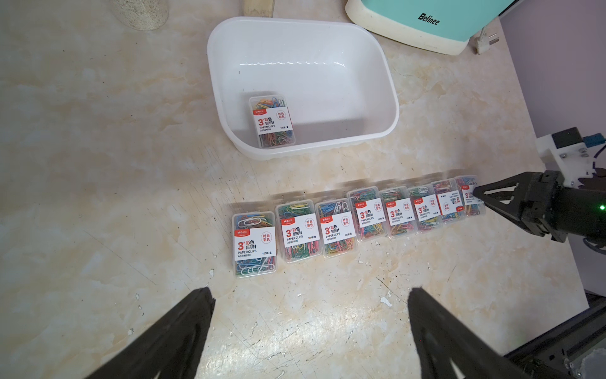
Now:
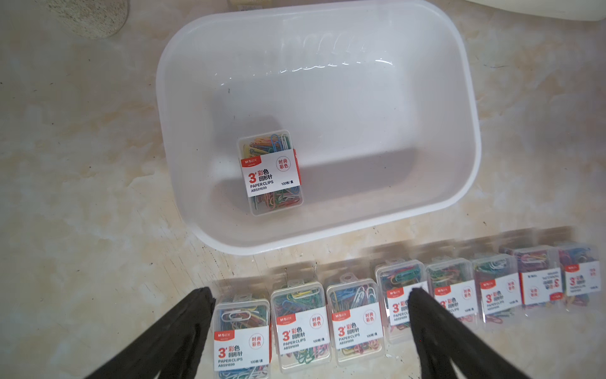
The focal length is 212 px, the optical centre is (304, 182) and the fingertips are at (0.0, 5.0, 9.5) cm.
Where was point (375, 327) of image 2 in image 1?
[350, 228]
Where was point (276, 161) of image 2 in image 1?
[276, 113]
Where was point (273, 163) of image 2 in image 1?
[274, 114]
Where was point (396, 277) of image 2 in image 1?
[360, 197]
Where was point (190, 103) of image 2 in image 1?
[218, 71]
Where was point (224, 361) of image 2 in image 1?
[242, 252]
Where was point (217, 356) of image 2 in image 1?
[237, 248]
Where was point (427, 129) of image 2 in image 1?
[369, 105]
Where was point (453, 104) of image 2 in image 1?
[381, 85]
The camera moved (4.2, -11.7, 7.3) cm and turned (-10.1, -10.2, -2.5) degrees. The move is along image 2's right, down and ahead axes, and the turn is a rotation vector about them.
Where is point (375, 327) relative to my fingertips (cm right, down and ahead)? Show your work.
Same point in image 1: (350, 228)
Lens distortion: small
Without the rotation = (350, 228) rotated by (10.1, 10.2, 2.5) degrees = (389, 194)
Disparity in y = 194 - 327 = -133 px
Pixels from centre = 194 - 182 = 12 px
Depth = (focal length × move down - pixels from centre × move ahead) / disparity = (212 × (-11.7) - 12 × 7.3) / (-133) = (-2480.4 - 87.6) / (-133) = -2568 / (-133) = 19.3 cm
Right of the camera ≈ 6.4 cm
Down from the camera ≈ 12.3 cm
From the fingertips = (right, down, depth) - fingertips = (6.4, 12.3, 19.3) - (0.0, 5.0, 9.5) = (6.4, 7.3, 9.8) cm
Would closing now pinch that exact spot? no
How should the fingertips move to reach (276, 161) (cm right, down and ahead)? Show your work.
Same point in image 1: (276, 113)
Lens distortion: small
Without the rotation = (276, 113) rotated by (10.1, 10.2, 2.5) degrees = (317, 69)
Disparity in y = 69 - 161 = -92 px
Pixels from centre = 69 - 182 = -113 px
Depth = (focal length × move down - pixels from centre × move ahead) / disparity = (212 × (-11.7) - (-113) × 7.3) / (-92) = (-2480.4 - (-824.9)) / (-92) = -1655.5 / (-92) = 18.0 cm
Right of the camera = (x - centre x) × depth / focal length = (276 - 304) × 18.0 / 212 = -2.4 cm
Down from the camera = (y - centre y) × depth / focal length = (161 - 182) × 18.0 / 212 = -1.8 cm
From the fingertips = (right, down, depth) - fingertips = (-2.4, -1.8, 18.0) - (0.0, 5.0, 9.5) = (-2.4, -6.8, 8.5) cm
Would closing now pinch that exact spot? no
